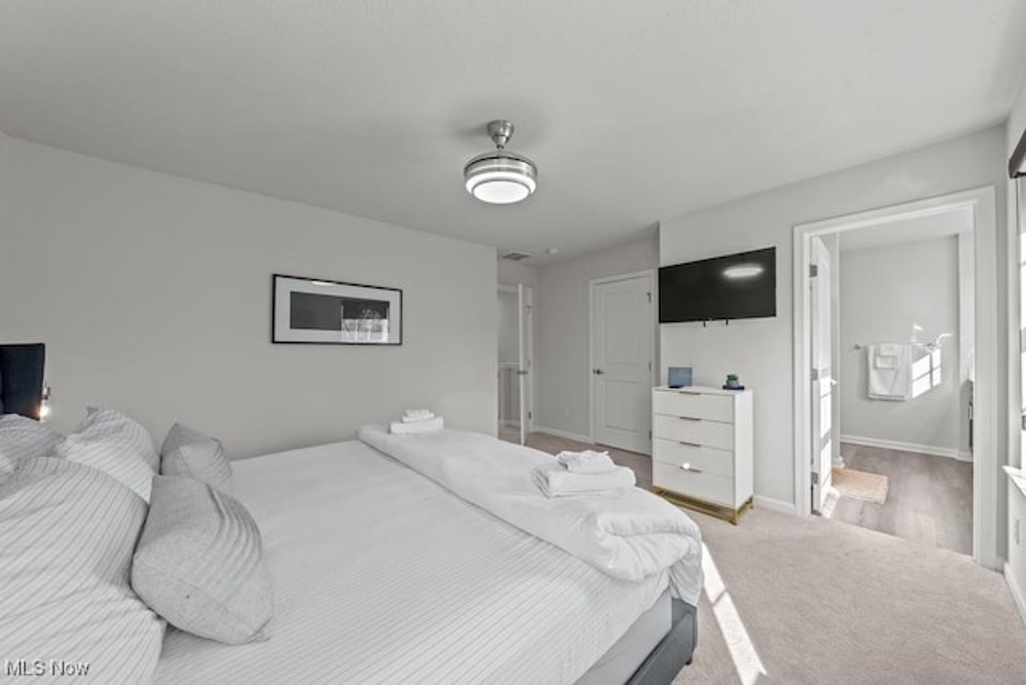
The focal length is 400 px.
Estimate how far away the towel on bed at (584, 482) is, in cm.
147.4
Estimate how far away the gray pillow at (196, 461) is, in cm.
155.1
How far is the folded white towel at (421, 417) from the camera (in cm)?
256.2
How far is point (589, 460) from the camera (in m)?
1.54
